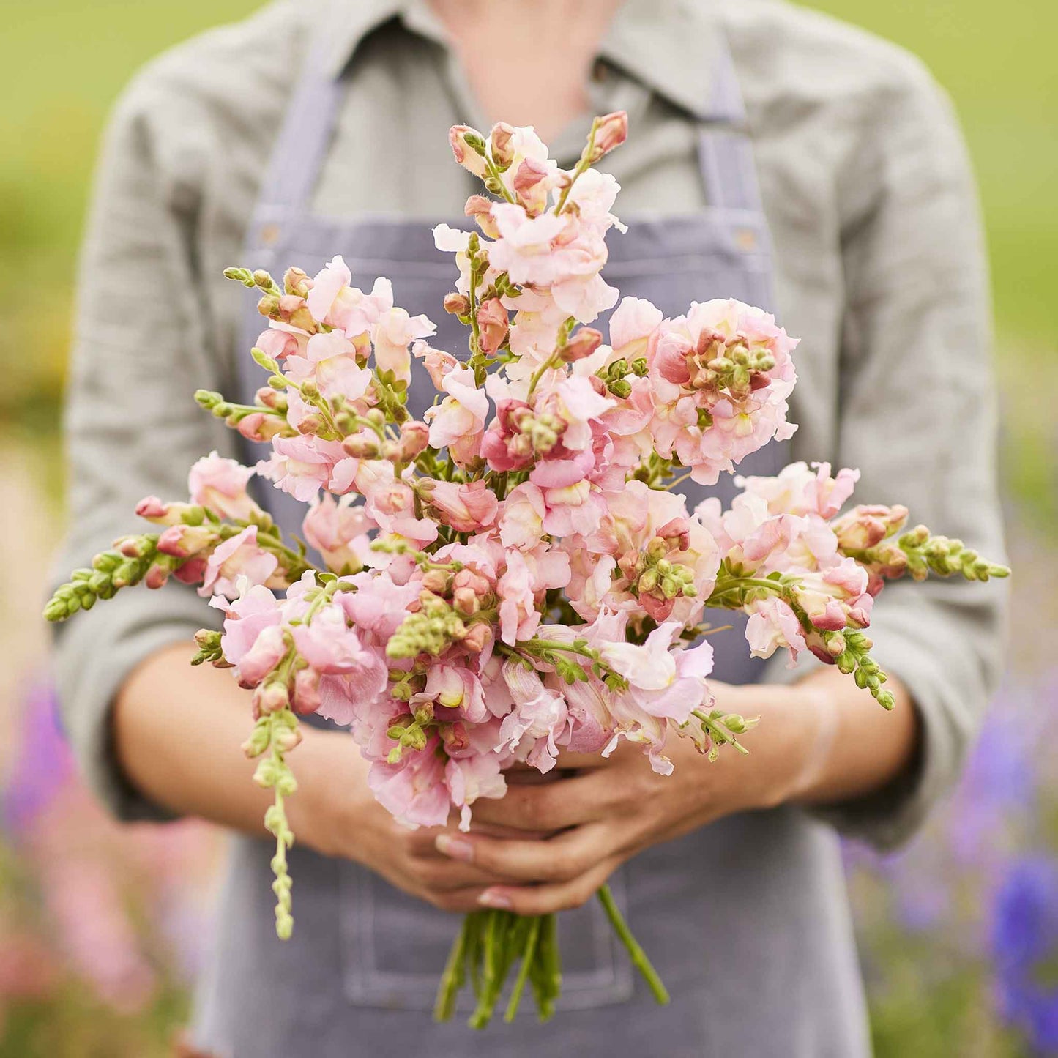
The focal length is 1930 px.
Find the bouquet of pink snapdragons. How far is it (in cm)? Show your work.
Position in the image: (513, 528)
Edge pixels: (54, 617), (787, 395)
Size in the image = √((787 − 54)² + (617 − 395)²) = 766 px
Actual size ≈ 26.4 cm
Distance from the camera = focal length × actual size / size in the image = 1930 × 26.4 / 766 = 66.5 cm
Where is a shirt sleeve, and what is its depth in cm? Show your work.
Position in the image: (918, 425)
Edge pixels: (913, 71), (924, 817)
Size in the image = √((924 − 913)² + (817 − 71)²) = 746 px
Actual size ≈ 36.3 cm
Distance from the camera = focal length × actual size / size in the image = 1930 × 36.3 / 746 = 93.9 cm
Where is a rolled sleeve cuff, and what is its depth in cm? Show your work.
Position in the image: (936, 706)
Edge pixels: (882, 850), (946, 585)
Size in the image = √((946 − 882)² + (850 − 585)²) = 273 px
Actual size ≈ 12.9 cm
Distance from the camera = focal length × actual size / size in the image = 1930 × 12.9 / 273 = 91.2 cm
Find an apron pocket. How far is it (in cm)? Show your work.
Position in the image: (427, 934)
Edge pixels: (343, 936), (630, 966)
Size in the image = √((630 − 343)² + (966 − 936)²) = 289 px
Actual size ≈ 14.3 cm
Distance from the camera = focal length × actual size / size in the image = 1930 × 14.3 / 289 = 95.5 cm
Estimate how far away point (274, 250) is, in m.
0.952
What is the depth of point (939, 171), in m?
0.947
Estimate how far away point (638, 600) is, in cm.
67.3
